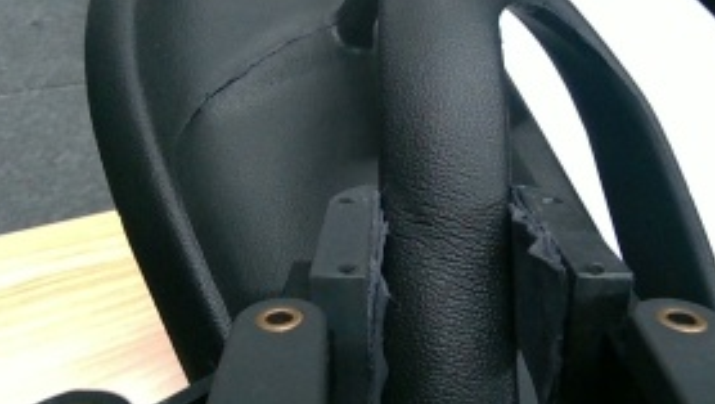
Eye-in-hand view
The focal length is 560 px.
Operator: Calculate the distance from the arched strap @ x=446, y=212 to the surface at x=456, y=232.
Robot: about 0.4 cm
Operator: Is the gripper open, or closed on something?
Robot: Closed on something
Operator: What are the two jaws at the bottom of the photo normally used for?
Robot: They are normally used for grasping and holding objects.
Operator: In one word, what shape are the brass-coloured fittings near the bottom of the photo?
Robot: Round
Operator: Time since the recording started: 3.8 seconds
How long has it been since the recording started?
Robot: It has been 3.8 seconds since the recording started.
